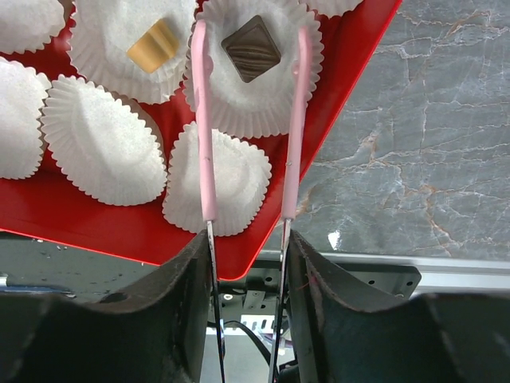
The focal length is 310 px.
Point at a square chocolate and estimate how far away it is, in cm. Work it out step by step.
Position in the image: (252, 51)
Edges: (240, 29), (265, 71)
Span in pixels = sqrt((265 - 240)**2 + (71 - 29)**2) = 49 px
True span ~ 2.6 cm
Depth = focal length * true span / span in pixels = 310 * 2.6 / 49 = 16.4 cm
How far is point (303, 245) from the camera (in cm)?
11.8
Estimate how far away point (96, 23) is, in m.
0.16
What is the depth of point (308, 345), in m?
0.09
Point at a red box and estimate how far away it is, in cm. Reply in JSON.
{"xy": [41, 207], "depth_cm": 18.9}
